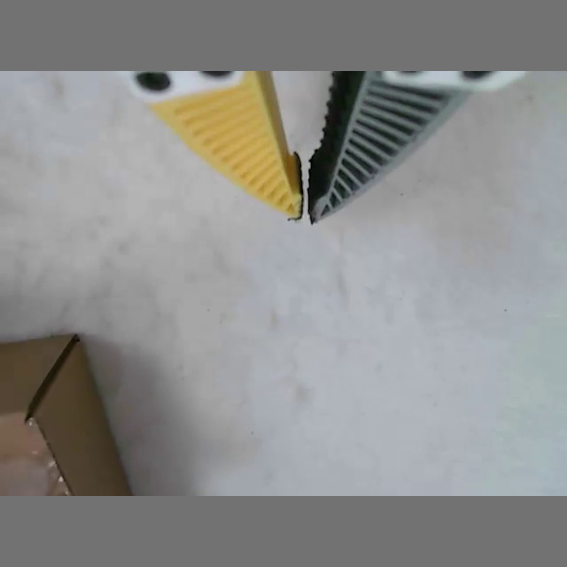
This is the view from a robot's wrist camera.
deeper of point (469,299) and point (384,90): point (469,299)
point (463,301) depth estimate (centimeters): 21.1
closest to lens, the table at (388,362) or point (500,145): point (500,145)
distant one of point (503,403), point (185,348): point (503,403)
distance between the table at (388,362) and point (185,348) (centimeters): 10.8
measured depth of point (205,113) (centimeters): 8.8
